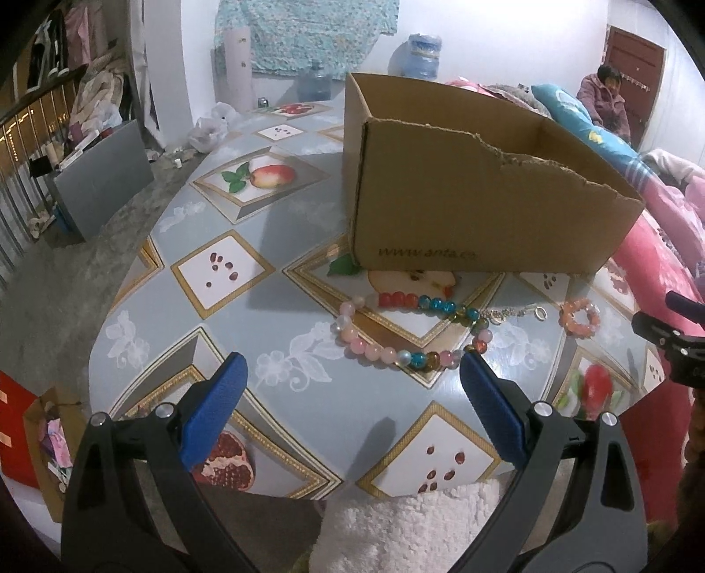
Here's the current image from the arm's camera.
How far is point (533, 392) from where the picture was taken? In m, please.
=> About 0.148 m.
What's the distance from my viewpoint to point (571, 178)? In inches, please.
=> About 5.2 in.
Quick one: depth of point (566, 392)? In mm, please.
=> About 146 mm.
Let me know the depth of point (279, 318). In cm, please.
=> About 17.5 cm.
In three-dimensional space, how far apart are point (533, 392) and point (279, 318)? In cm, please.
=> About 18.6 cm.
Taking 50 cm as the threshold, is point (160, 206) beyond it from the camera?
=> Yep.
